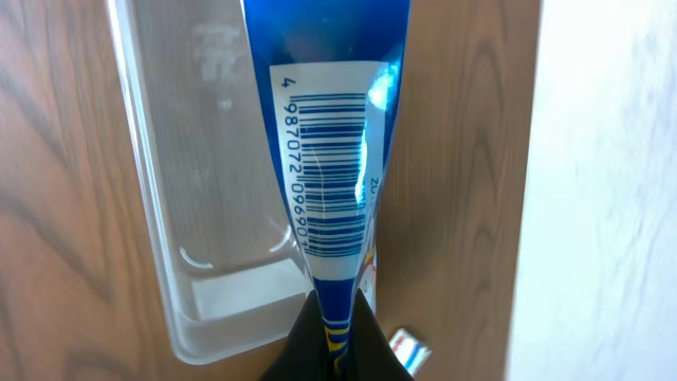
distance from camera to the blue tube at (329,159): 68 millimeters.
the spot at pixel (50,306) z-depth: 257 millimeters.
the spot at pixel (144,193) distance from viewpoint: 270 millimeters.
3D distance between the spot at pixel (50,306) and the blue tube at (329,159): 301 millimeters.
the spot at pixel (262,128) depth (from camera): 303 millimeters.
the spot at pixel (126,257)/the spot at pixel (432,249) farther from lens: The spot at pixel (432,249).
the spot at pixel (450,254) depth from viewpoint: 471 millimeters.
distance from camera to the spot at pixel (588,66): 408 millimeters.
